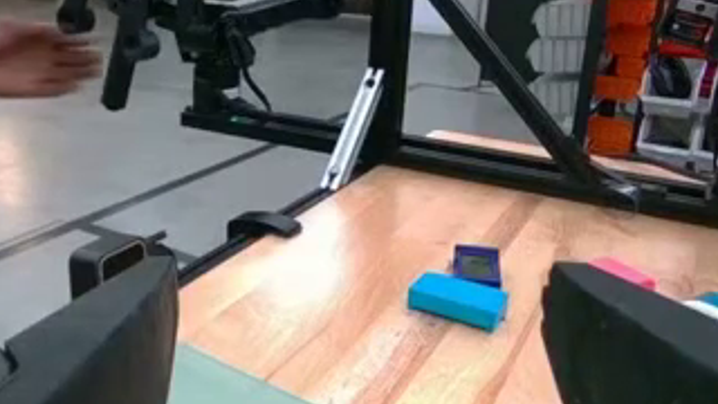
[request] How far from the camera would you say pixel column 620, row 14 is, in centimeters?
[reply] Its depth is about 256.7 cm.
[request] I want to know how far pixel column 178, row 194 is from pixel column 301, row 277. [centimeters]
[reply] roughly 249.6 cm
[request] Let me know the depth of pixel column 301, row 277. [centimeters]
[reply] 55.0 cm.
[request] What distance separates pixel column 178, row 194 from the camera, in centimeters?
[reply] The depth is 294.1 cm.
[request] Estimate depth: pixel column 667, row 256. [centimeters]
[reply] Depth: 63.8 cm.
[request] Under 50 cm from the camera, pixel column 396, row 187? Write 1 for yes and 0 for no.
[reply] 0
